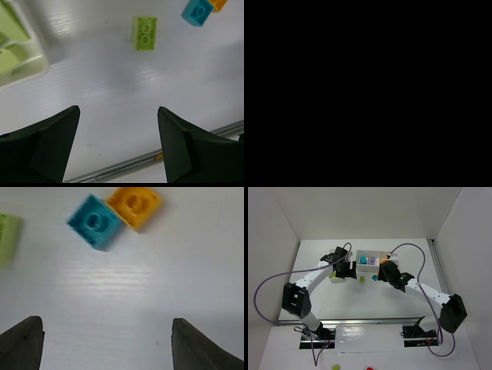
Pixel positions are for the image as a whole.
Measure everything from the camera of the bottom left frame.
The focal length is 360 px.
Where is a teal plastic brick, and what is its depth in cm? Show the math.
Pixel: (95, 221)
Endpoints: (79, 207), (114, 239)
Apparent span = sqrt((114 - 79)**2 + (239 - 207)**2) = 47 px
True span ~ 3.8 cm
Depth = focal length * true span / apparent span = 360 * 3.8 / 47 = 29.1 cm
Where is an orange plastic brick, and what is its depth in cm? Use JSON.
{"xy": [134, 202], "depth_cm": 28.3}
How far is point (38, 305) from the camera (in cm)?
31.3
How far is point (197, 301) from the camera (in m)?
0.285
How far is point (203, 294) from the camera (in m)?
0.284
